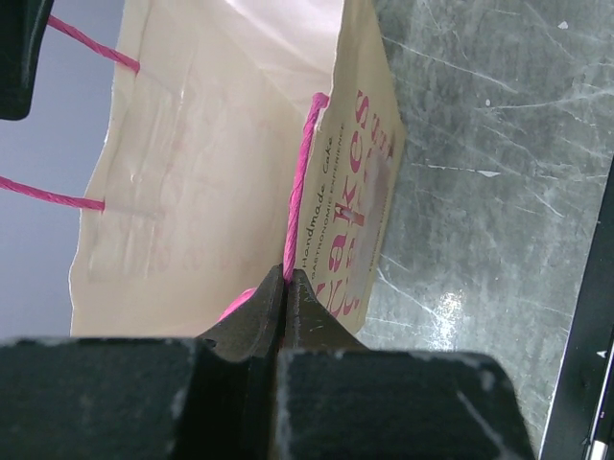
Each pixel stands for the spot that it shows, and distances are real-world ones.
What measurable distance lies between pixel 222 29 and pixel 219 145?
78 millimetres

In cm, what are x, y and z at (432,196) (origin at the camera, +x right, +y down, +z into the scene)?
(16.5, -4.6, 49.0)

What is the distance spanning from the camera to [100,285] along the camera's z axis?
0.631ft

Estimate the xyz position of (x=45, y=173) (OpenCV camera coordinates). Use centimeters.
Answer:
(-40.7, -9.1, 58.0)

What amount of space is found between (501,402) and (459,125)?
0.50 m

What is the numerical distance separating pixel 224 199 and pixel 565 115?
38.8 centimetres

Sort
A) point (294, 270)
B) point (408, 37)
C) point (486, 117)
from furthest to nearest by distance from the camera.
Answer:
1. point (408, 37)
2. point (486, 117)
3. point (294, 270)

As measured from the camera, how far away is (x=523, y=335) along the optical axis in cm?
42.9

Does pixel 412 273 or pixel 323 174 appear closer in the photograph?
pixel 323 174

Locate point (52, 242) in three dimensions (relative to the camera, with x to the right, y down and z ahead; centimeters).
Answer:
(-41.4, 1.7, 60.7)

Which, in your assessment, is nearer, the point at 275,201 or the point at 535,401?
the point at 275,201

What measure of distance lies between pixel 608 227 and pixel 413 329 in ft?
0.80

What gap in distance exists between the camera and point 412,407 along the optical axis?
0.101ft

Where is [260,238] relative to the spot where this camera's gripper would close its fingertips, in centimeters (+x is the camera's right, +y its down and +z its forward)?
(-3.6, -1.2, 19.7)

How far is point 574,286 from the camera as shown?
0.41 meters

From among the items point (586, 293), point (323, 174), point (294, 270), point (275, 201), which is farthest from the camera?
point (586, 293)

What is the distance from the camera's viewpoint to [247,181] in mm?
321

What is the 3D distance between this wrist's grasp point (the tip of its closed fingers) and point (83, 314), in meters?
0.11

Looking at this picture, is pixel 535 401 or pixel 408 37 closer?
pixel 535 401

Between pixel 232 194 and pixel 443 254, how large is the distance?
299 mm

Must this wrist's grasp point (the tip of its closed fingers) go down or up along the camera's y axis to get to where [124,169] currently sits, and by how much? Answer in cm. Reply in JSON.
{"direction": "up", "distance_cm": 5.2}

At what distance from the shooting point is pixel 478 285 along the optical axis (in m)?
0.46

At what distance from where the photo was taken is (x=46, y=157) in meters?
0.58

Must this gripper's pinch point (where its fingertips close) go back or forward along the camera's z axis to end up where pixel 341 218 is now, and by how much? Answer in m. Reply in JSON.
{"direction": "forward", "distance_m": 0.051}

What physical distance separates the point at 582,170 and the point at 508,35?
0.18m

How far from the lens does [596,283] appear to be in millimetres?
396

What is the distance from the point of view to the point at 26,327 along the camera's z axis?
59.7 cm
